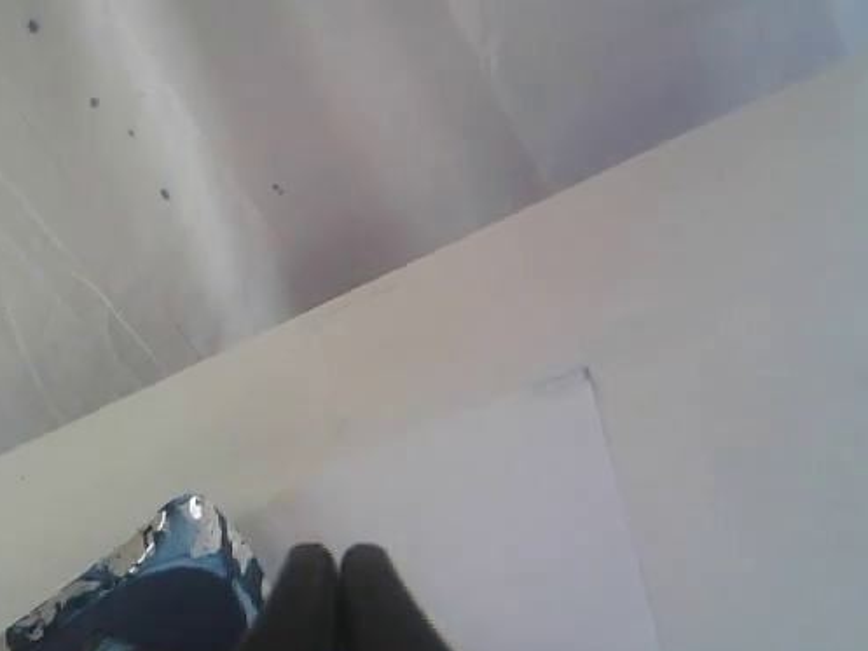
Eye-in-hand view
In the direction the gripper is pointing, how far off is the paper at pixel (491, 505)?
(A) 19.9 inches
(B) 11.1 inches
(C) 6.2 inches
(B) 11.1 inches
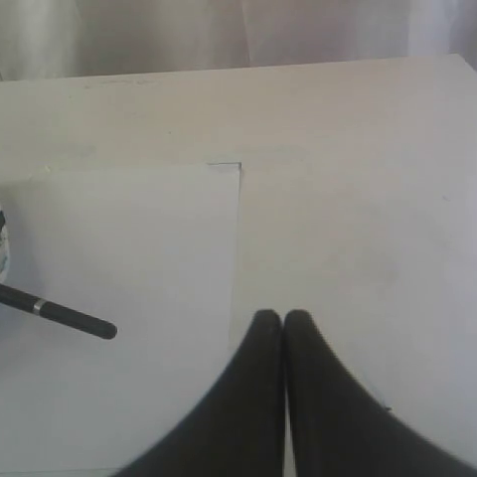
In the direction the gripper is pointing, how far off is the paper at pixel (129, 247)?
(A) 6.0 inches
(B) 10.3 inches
(B) 10.3 inches
